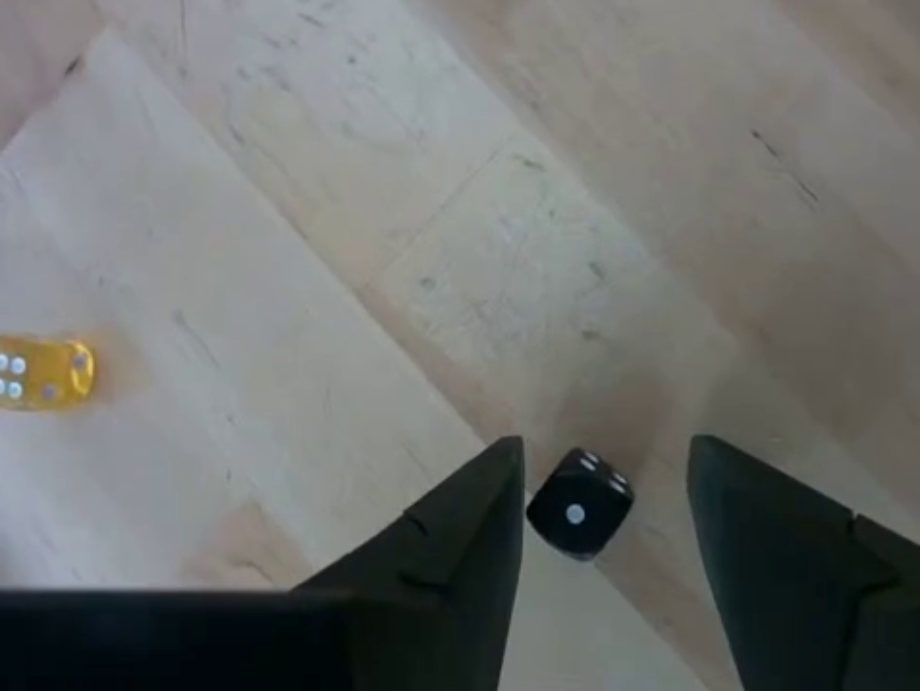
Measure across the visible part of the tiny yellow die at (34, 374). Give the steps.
True span ≈ 1.4 cm
Edge pixels: (34, 338), (34, 410)
Span in the image = 410 − 338 = 72 px
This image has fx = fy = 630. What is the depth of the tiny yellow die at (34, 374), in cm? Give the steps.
Distance = focal length × true span ÷ span in the image = 630 × 1.4 ÷ 72 = 12.2 cm
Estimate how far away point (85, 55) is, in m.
0.129
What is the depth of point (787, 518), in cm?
7.4
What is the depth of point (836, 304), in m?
0.105
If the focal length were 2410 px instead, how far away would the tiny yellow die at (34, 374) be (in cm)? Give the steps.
Distance = focal length × true span ÷ span in the image = 2410 × 1.4 ÷ 72 = 46.9 cm
